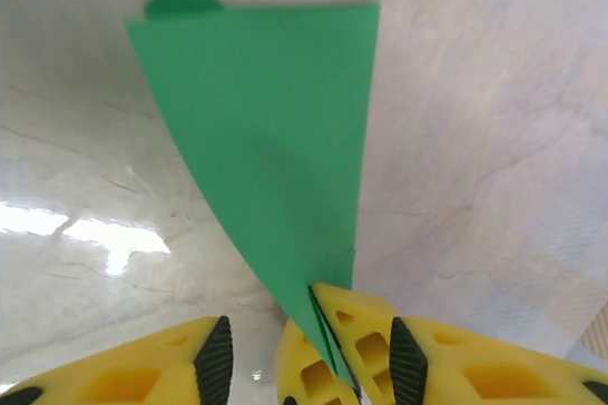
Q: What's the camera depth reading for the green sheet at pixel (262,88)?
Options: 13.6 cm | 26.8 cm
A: 13.6 cm
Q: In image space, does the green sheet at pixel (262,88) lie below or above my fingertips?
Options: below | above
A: above
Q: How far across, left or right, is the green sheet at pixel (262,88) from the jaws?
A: 1.4 cm left
